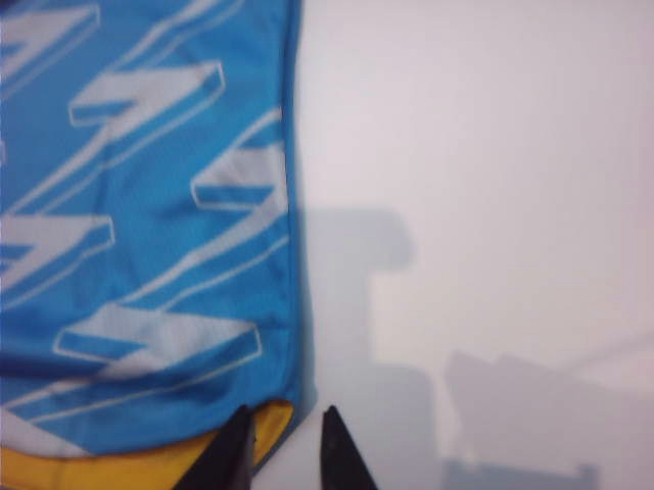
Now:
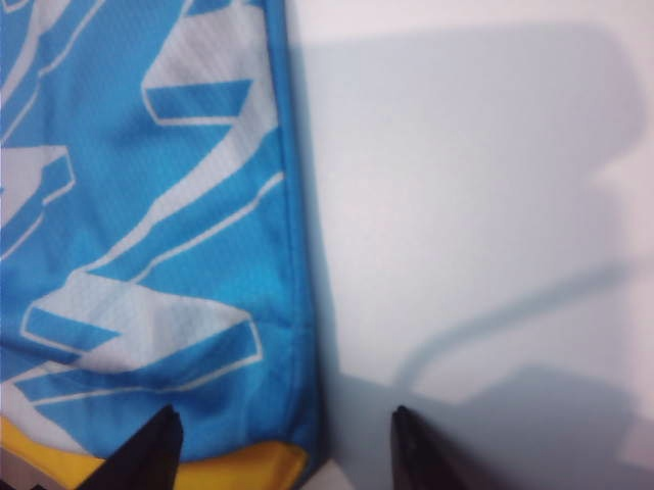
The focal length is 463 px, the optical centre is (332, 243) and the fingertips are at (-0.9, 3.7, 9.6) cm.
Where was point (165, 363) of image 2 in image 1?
[186, 363]
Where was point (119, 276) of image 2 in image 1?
[146, 305]
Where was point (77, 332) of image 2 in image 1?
[108, 346]
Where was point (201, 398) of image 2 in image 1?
[209, 389]
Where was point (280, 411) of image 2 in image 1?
[278, 382]
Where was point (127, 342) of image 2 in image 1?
[152, 351]
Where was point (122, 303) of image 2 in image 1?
[150, 324]
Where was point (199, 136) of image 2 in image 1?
[228, 215]
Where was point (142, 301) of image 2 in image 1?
[169, 321]
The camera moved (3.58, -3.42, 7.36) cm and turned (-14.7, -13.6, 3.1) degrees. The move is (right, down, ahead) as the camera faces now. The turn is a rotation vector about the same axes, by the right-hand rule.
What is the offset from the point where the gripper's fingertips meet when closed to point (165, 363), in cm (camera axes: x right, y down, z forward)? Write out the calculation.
In image 1: (186, 363)
Lens distortion: small
Without the rotation = (186, 363) rotated by (14.7, 13.6, -3.1) degrees = (307, 243)
Disparity in x = 307 - 165 = 142 px
Pixels from centre = 307 - 332 = -25 px
Depth = (focal length · move right - pixels from centre · move ahead) / disparity = (463 · 3.58 - (-25) · 7.36) / 142 = (1657.54 - (-184)) / 142 = 1841.54 / 142 = 13.0 cm
Right of the camera = (x - centre x) · depth / focal length = (165 - 332) · 13.0 / 463 = -4.7 cm
Down from the camera = (y - centre y) · depth / focal length = (363 - 243) · 13.0 / 463 = 3.4 cm
Offset = (right, down, depth) - fingertips = (-4.7, 3.4, 13.0) - (-0.9, 3.7, 9.6) = (-3.8, -0.3, 3.4) cm
Would closing now pinch that exact spot? no
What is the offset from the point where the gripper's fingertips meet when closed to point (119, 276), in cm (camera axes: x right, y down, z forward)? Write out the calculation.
In image 1: (146, 305)
Lens distortion: small
Without the rotation = (146, 305) rotated by (14.7, 13.6, -3.1) degrees = (266, 191)
Disparity in x = 266 - 119 = 147 px
Pixels from centre = 266 - 332 = -66 px
Depth = (focal length · move right - pixels from centre · move ahead) / disparity = (463 · 3.58 - (-66) · 7.36) / 147 = (1657.54 - (-485.76)) / 147 = 2143.3 / 147 = 14.6 cm
Right of the camera = (x - centre x) · depth / focal length = (119 - 332) · 14.6 / 463 = -6.7 cm
Down from the camera = (y - centre y) · depth / focal length = (276 - 243) · 14.6 / 463 = 1.0 cm
Offset = (right, down, depth) - fingertips = (-6.7, 1.0, 14.6) - (-0.9, 3.7, 9.6) = (-5.8, -2.7, 5.0) cm
Would closing now pinch that exact spot? no
